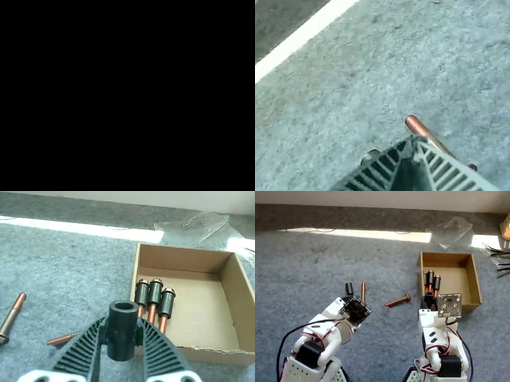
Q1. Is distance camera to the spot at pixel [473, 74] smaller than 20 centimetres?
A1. No.

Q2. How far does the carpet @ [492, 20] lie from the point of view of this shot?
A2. 27.8 centimetres.

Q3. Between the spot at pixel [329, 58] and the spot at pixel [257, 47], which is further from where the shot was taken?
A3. The spot at pixel [257, 47].

